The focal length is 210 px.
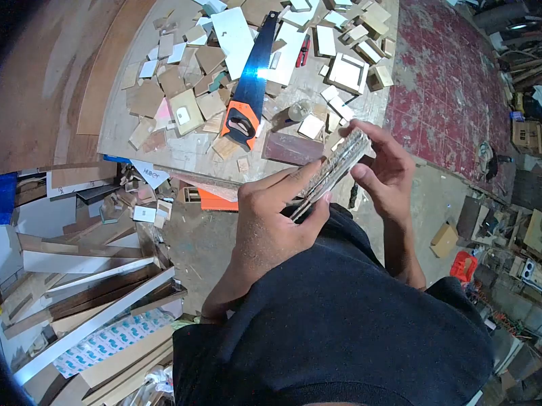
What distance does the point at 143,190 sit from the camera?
135.1 cm

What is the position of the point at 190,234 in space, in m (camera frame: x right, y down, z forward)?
(-0.616, 0.232, 1.504)

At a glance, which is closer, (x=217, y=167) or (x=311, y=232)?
(x=311, y=232)

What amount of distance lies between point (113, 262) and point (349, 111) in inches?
67.40

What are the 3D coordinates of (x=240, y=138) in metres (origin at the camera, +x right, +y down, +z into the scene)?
(-0.105, -0.218, 0.673)

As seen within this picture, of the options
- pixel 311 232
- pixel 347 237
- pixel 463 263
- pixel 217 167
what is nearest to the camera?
pixel 311 232

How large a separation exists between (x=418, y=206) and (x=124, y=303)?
2491 millimetres

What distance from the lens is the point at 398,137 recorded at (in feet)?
4.284

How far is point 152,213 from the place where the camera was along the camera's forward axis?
4.627 feet

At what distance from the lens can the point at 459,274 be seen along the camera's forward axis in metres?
1.616

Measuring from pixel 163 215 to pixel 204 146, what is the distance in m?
1.011

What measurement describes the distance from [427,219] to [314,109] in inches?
66.09

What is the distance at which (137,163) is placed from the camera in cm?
120.1

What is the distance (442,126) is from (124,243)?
9.190 feet

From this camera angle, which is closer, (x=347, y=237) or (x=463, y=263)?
(x=347, y=237)

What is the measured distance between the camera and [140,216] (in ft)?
4.481

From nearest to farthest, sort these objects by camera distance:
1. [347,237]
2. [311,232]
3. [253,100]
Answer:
1. [311,232]
2. [347,237]
3. [253,100]

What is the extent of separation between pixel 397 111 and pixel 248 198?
157.9 centimetres

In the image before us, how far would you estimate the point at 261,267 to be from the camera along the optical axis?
0.226m

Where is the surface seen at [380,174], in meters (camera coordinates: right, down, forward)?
(0.152, -0.041, 0.262)

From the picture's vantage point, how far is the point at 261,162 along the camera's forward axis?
70.5 centimetres

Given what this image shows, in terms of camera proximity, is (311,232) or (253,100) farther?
(253,100)

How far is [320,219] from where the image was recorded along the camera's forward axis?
0.219m
